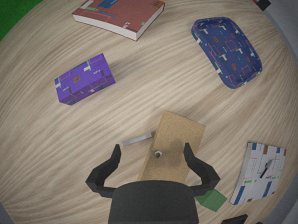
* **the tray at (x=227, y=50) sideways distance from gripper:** Right 17.5 cm.
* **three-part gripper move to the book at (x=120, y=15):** Left 6.0 cm; up 19.3 cm; forward 13.3 cm.
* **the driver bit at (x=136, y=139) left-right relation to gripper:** Left.
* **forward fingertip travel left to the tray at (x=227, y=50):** 14.5 cm.
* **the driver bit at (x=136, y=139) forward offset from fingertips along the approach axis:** 2.3 cm.
